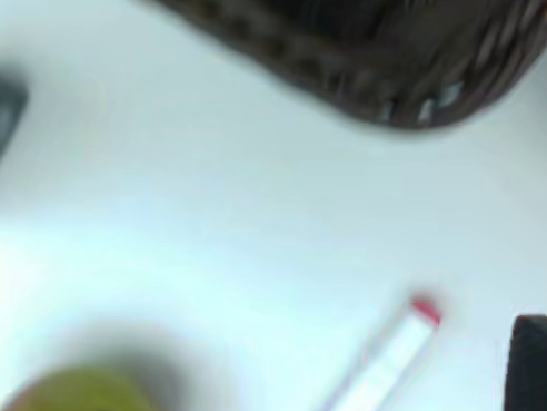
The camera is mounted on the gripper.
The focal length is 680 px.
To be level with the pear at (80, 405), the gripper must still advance 0.094 meters.
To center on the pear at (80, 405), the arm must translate left.
